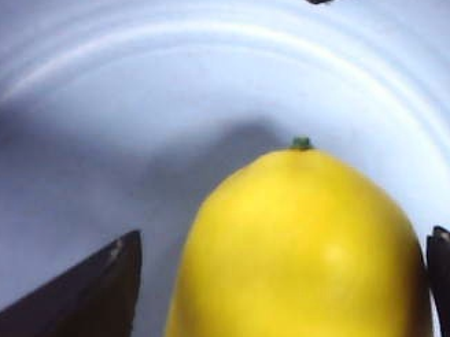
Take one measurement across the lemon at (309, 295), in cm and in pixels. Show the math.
Real span ≈ 5.2 cm
Opposite edges: (173, 295), (427, 295)
Apparent span = 427 - 173 = 254 px
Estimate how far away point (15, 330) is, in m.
0.088
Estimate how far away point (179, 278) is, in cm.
13.2
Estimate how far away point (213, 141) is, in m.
0.197
